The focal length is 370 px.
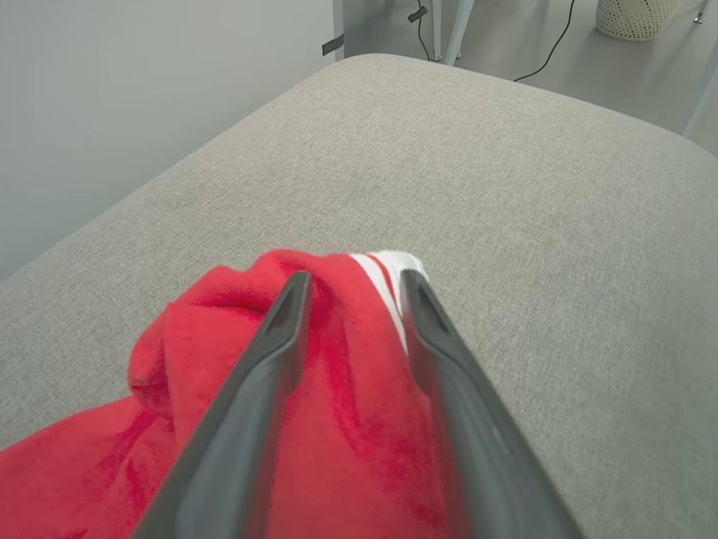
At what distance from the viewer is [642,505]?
17.4 cm

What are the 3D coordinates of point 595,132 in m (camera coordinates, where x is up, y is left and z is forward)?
(0.134, -0.232, 0.359)

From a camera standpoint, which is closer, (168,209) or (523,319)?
(523,319)

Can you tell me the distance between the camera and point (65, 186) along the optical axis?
406 millimetres

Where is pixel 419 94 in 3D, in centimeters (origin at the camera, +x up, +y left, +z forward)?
(19.0, -6.5, 39.0)

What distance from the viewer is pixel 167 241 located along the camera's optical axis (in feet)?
0.835

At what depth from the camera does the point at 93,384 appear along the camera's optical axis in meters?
0.189

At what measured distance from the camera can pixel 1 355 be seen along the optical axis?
20.0cm

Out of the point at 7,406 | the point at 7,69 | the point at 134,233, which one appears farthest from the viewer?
the point at 7,69

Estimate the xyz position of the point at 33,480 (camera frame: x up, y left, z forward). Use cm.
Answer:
(-9.7, 14.8, 15.5)

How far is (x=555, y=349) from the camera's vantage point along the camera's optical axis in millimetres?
216

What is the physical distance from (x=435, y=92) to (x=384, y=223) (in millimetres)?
216

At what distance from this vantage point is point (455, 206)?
280 millimetres

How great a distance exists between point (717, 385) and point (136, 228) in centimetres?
39.0

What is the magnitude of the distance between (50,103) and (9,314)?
261mm

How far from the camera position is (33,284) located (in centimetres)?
23.7

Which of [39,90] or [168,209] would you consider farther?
[39,90]

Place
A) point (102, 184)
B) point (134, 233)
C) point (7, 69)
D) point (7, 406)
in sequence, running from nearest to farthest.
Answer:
point (7, 406), point (134, 233), point (7, 69), point (102, 184)

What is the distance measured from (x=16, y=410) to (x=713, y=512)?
0.354 meters

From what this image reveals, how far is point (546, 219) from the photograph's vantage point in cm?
27.9

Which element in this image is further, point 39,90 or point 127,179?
point 127,179

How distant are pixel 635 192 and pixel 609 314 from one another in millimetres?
141

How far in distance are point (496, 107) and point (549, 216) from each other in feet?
0.537
